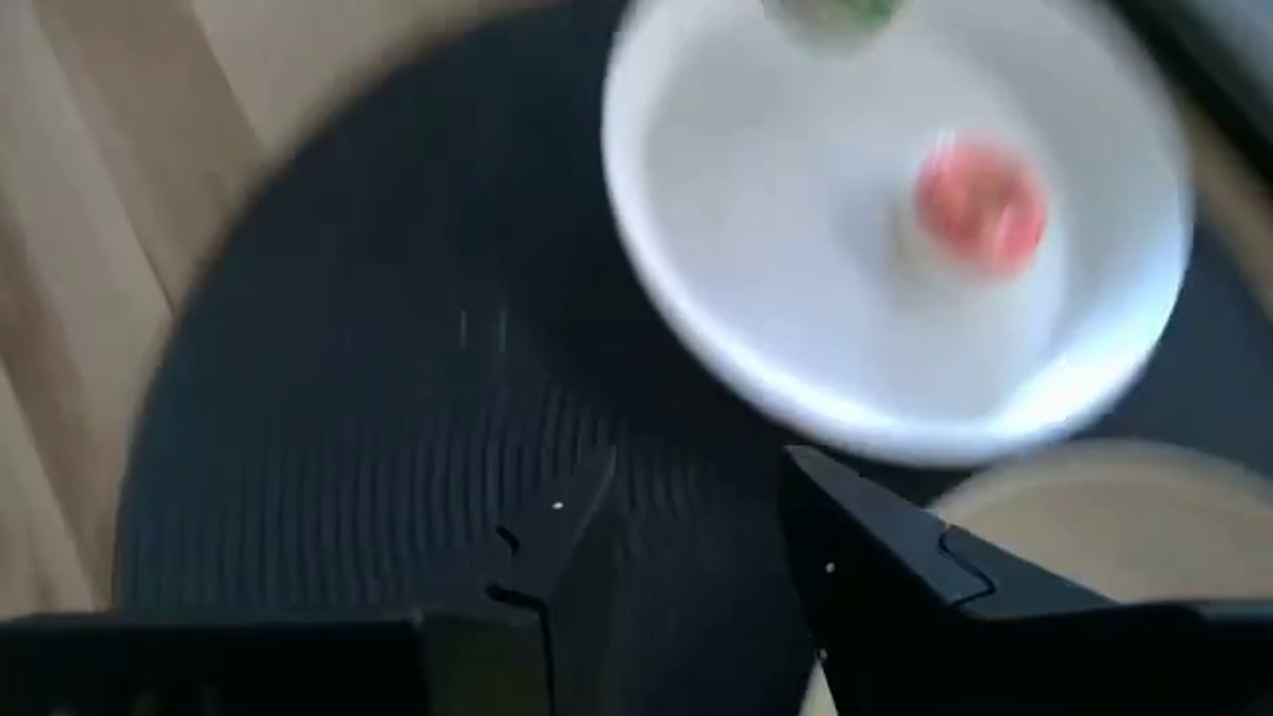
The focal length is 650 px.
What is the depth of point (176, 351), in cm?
18.5
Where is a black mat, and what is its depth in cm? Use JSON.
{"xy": [341, 458], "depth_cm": 18.2}
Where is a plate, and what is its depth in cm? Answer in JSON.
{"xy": [876, 339], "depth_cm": 19.5}
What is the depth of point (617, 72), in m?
0.215
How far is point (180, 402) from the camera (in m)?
0.182
